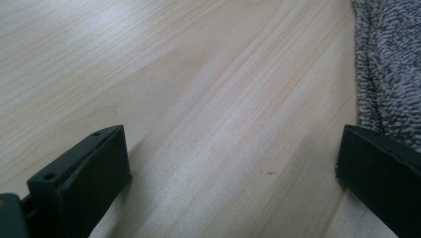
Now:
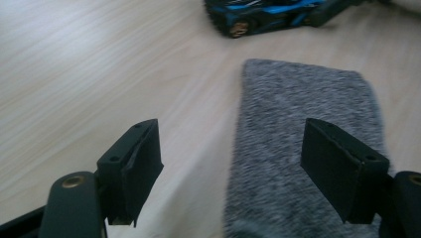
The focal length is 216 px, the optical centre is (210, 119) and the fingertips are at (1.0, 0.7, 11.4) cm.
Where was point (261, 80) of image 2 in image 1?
[393, 5]
